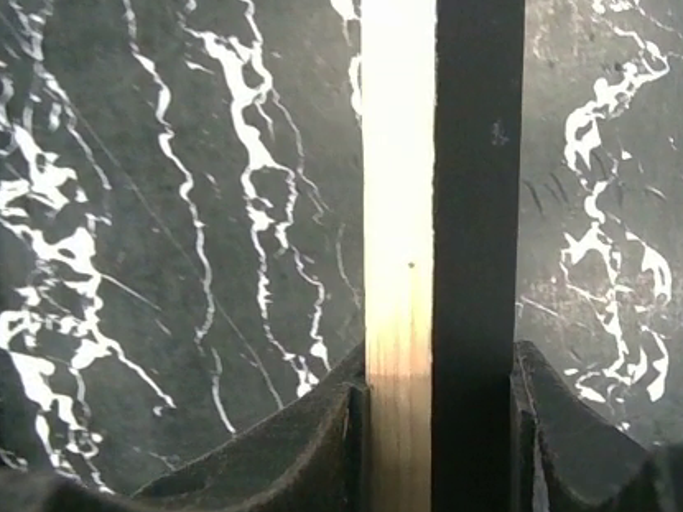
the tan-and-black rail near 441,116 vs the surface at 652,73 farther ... the surface at 652,73
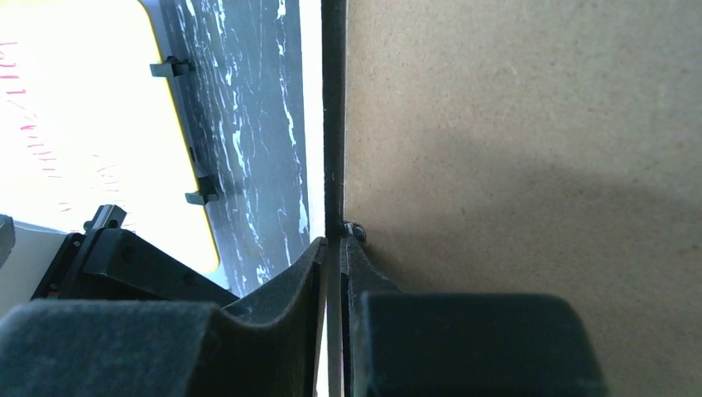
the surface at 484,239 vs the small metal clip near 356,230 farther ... the small metal clip near 356,230
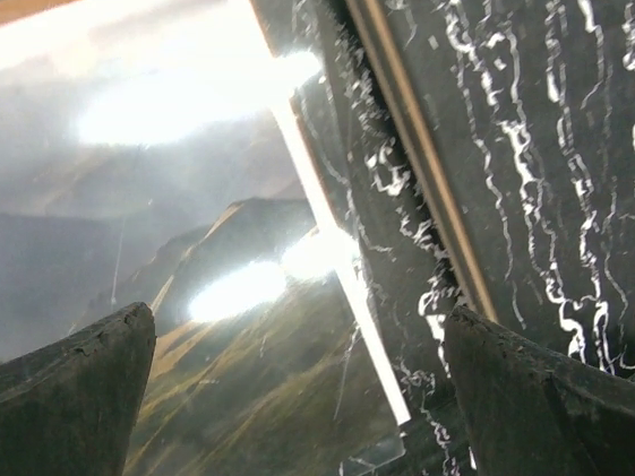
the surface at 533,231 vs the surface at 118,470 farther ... the surface at 533,231
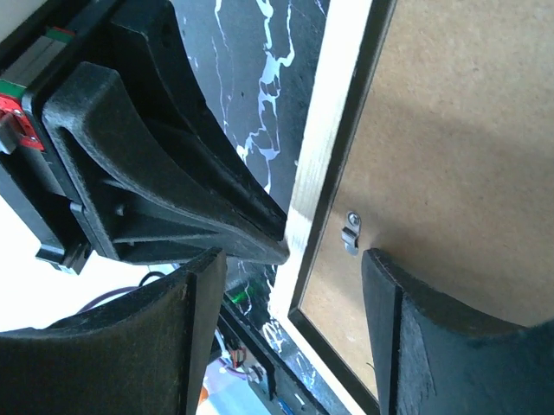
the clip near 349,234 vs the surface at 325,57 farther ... the clip near 349,234
